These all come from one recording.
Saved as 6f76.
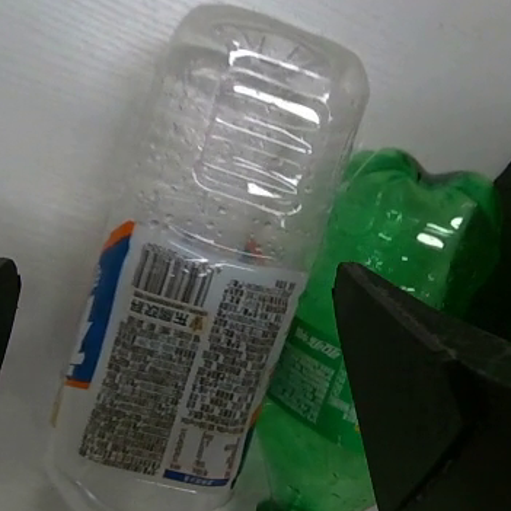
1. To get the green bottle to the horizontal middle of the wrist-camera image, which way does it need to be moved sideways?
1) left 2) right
1
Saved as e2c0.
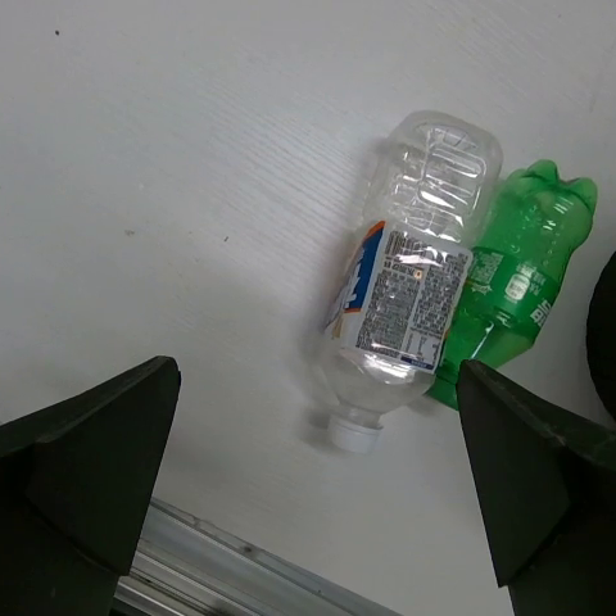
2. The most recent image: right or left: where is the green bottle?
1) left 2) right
2
